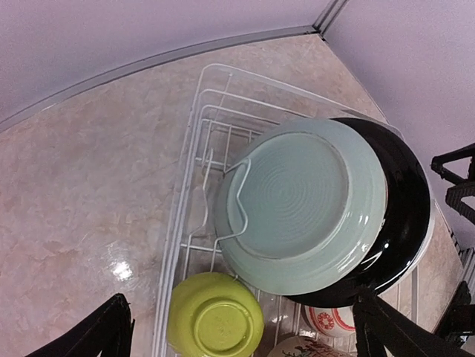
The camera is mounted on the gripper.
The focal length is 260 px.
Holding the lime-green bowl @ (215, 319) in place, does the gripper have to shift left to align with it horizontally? Yes.
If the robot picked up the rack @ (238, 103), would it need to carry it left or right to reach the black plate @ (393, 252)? right
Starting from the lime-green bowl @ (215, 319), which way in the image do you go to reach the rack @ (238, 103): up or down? up
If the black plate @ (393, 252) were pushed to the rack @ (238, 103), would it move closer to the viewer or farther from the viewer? farther
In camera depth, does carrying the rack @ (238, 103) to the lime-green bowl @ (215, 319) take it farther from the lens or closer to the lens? closer
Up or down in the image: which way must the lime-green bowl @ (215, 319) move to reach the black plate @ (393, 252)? up
